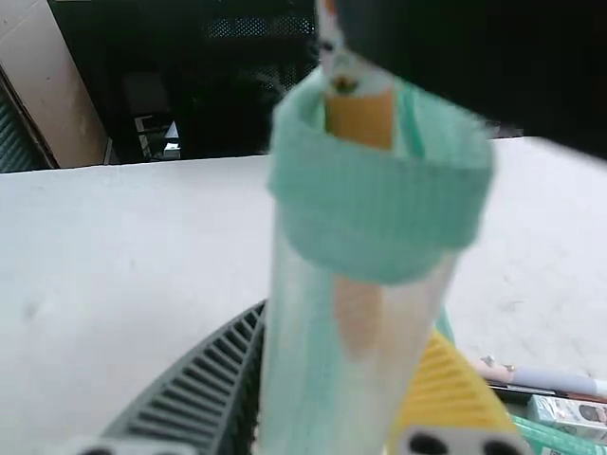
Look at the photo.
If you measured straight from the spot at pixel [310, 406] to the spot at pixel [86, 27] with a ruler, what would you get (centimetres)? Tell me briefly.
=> roughly 131 cm
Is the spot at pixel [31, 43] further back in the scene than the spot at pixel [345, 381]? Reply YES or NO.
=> YES
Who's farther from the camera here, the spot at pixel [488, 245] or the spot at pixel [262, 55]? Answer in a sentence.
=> The spot at pixel [262, 55] is farther.
